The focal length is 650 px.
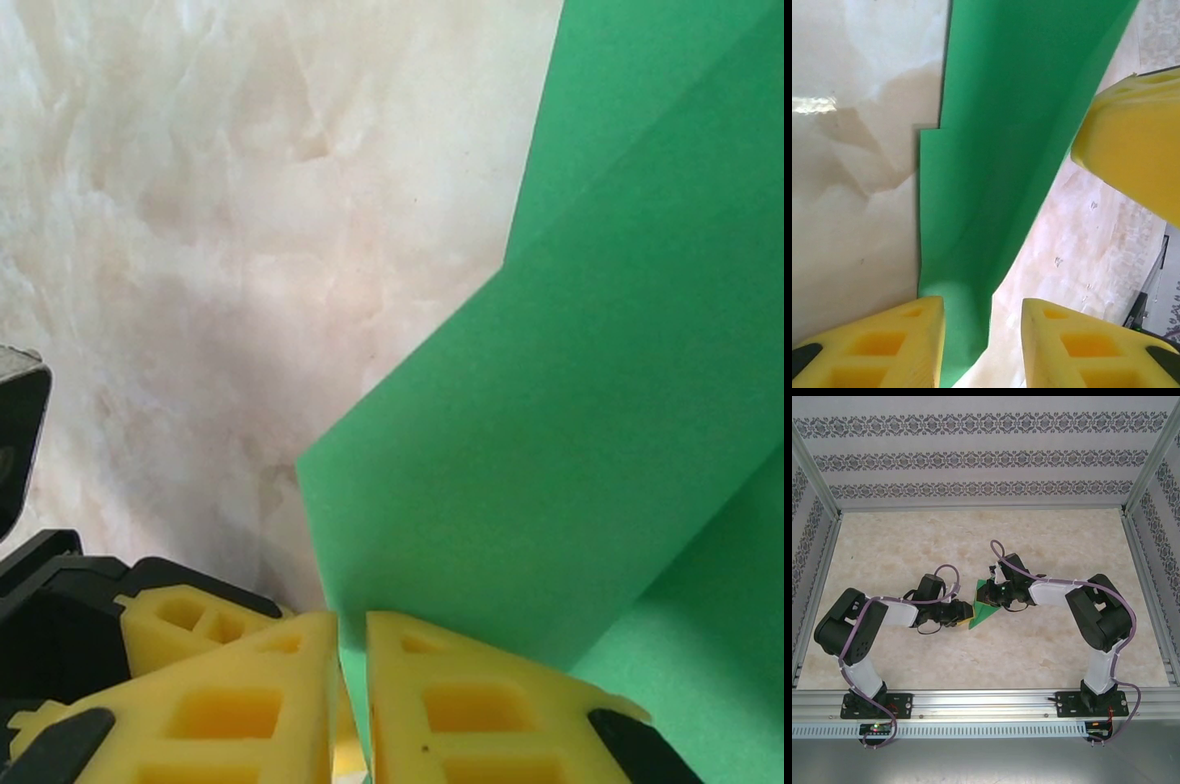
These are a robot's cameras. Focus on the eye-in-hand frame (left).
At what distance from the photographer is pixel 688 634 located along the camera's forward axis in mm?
93

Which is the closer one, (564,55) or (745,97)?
(745,97)

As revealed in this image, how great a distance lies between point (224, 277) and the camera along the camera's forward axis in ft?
0.533

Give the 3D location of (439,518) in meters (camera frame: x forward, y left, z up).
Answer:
(0.087, -0.006, -0.017)

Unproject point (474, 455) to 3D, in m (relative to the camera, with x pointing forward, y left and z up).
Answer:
(0.084, -0.011, -0.008)

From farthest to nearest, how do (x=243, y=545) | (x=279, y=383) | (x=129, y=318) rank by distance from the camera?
(x=129, y=318), (x=243, y=545), (x=279, y=383)

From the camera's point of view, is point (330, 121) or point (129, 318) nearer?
point (330, 121)

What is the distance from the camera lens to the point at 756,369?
0.254ft

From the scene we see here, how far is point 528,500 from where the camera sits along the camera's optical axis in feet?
0.278

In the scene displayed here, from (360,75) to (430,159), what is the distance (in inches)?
0.95

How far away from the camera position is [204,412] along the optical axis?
0.179 m

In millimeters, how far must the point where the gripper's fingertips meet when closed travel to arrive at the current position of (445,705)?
25

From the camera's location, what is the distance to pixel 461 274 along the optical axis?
0.371 feet

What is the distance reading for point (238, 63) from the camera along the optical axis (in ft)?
0.479

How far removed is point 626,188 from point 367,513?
2.06 inches

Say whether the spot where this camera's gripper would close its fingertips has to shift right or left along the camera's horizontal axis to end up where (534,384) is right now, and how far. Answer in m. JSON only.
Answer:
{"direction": "right", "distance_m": 0.023}

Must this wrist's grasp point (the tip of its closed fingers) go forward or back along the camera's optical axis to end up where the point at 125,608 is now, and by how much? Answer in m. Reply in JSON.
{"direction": "forward", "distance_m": 0.048}

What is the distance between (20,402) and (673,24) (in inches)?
4.49

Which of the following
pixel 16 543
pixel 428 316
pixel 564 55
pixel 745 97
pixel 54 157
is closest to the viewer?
pixel 745 97

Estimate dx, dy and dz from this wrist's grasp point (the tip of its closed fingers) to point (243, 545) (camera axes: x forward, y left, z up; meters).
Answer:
(0.084, 0.036, -0.007)

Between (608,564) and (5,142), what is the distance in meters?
0.287

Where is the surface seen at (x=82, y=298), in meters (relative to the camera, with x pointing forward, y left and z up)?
(0.227, 0.113, 0.034)

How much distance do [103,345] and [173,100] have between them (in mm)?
92

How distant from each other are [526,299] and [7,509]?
10.2 cm

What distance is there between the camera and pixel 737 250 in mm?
75

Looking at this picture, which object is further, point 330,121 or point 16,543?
point 16,543

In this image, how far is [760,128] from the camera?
7.2cm
